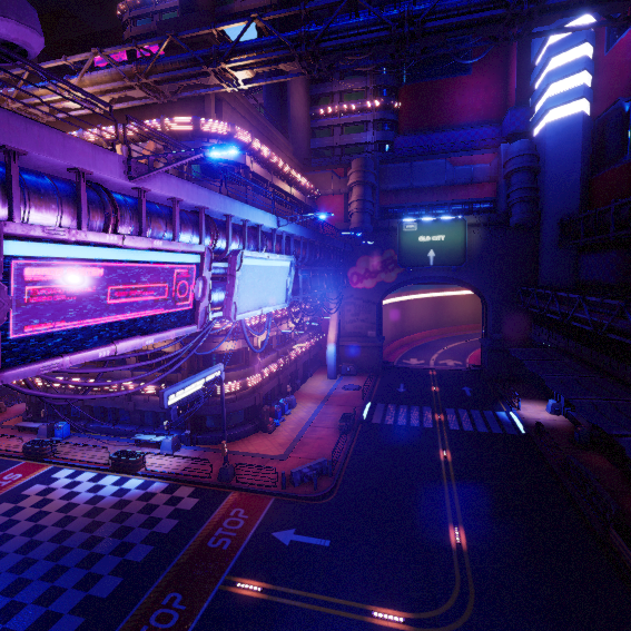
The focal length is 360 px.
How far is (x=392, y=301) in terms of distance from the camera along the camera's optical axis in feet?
193

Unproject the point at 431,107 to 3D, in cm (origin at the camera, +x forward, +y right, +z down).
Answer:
(4870, 1626, -2918)

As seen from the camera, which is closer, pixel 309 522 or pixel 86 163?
pixel 86 163

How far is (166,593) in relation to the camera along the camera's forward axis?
48.6 feet

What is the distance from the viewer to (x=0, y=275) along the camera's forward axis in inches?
259

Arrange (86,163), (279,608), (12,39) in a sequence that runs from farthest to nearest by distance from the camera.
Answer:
1. (279,608)
2. (86,163)
3. (12,39)

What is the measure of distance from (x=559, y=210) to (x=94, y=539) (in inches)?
1785

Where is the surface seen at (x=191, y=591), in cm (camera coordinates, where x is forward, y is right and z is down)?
(1486, -498, 1116)

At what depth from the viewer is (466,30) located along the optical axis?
16.3 metres

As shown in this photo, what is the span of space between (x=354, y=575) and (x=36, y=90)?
106 ft

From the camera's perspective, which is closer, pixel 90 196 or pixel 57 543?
pixel 90 196

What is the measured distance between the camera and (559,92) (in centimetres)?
3447

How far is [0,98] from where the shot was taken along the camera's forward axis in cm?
2322

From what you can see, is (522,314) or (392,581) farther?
(522,314)

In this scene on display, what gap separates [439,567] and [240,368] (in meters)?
17.6

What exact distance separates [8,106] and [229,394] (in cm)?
2390

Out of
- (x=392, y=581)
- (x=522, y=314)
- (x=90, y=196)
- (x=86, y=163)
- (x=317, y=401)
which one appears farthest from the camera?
(x=522, y=314)

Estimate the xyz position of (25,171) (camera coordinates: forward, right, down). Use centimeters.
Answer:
(782, -628, -312)

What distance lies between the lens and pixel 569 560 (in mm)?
15511

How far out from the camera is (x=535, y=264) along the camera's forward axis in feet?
126

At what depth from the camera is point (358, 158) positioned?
39913mm

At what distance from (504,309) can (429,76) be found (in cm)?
3440

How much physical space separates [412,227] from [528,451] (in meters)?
25.7
